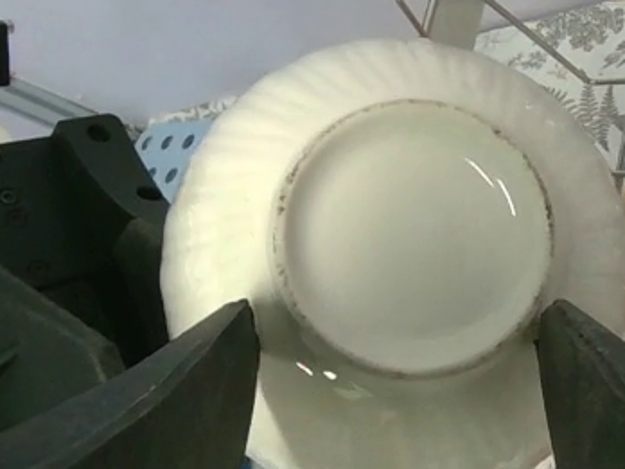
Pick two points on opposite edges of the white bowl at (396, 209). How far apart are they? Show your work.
True size ≈ 9.4 cm
Opposite edges: (266, 468), (517, 72)
Size in the image = √((517 − 266)² + (468 − 72)²) = 469 px
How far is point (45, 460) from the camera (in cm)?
7.3
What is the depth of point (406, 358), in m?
0.137
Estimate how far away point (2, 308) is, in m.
0.177
